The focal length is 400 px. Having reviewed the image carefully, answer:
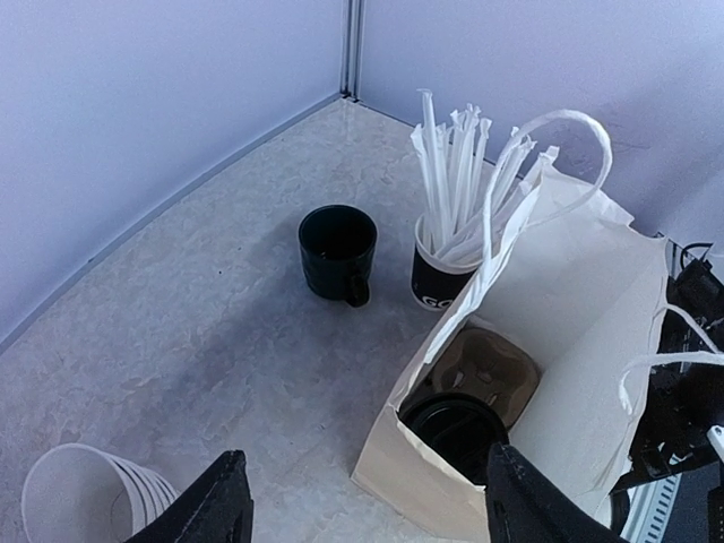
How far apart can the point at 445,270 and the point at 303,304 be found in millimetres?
181

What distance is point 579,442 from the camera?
206 millimetres

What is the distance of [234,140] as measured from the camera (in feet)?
2.211

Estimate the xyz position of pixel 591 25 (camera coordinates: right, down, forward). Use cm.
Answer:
(36.8, -39.9, 48.7)

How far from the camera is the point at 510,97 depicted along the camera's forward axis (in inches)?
26.26

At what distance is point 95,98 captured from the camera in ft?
1.334

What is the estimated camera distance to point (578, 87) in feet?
1.878

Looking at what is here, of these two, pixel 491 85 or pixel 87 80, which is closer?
pixel 87 80

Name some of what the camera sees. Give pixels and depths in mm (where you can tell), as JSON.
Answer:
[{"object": "brown moulded cardboard tray", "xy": [490, 368], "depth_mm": 432}, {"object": "black mug", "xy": [337, 249]}]

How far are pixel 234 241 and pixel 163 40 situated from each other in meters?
0.311

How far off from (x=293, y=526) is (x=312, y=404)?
5.29 inches

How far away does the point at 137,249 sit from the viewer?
52.7 cm

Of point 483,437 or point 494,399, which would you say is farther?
point 494,399

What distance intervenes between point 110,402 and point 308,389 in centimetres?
24.0

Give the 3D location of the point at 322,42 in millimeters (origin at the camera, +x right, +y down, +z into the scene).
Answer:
(-81, -464, 715)

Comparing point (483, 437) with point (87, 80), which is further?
point (87, 80)

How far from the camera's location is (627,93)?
0.523 meters

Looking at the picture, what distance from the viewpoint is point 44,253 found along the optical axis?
0.445 m
